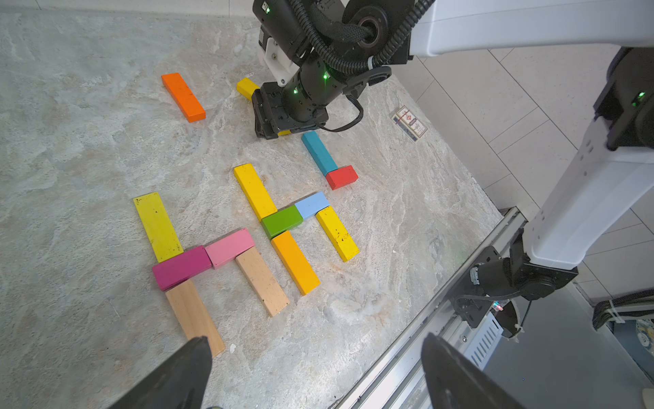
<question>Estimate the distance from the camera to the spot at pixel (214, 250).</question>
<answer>29.9 centimeters from the camera.</answer>
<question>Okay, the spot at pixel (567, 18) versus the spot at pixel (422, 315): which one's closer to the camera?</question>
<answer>The spot at pixel (567, 18), I think.</answer>
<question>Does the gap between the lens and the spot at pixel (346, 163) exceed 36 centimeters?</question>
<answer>yes</answer>
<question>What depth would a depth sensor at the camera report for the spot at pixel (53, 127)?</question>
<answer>Looks like 29.1 centimeters.</answer>
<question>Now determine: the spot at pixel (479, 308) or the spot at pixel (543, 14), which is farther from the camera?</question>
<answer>The spot at pixel (479, 308) is the farther one.</answer>
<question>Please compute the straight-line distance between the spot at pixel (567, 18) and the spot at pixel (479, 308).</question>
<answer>Close to 38.6 centimeters.</answer>
